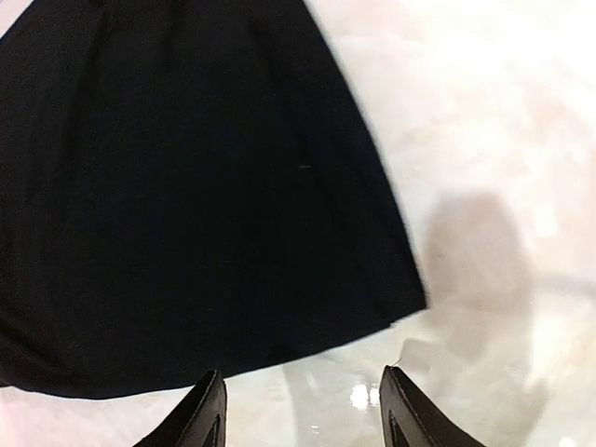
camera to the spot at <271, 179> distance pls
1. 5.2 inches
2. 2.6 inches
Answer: 1
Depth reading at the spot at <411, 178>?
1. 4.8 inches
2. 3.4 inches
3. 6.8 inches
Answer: 1
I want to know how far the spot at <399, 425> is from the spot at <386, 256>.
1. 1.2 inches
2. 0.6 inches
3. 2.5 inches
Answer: 3
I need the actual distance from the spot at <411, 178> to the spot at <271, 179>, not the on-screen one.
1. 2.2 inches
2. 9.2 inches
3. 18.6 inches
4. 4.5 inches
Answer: 1
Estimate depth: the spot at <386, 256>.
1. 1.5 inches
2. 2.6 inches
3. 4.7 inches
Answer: 3
